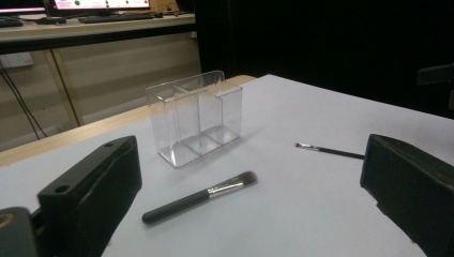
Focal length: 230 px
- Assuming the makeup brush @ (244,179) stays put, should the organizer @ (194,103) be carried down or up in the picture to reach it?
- down
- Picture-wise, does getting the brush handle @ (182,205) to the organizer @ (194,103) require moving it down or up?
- up
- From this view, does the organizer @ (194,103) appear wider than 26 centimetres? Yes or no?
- no
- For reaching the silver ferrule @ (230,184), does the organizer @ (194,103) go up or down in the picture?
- down
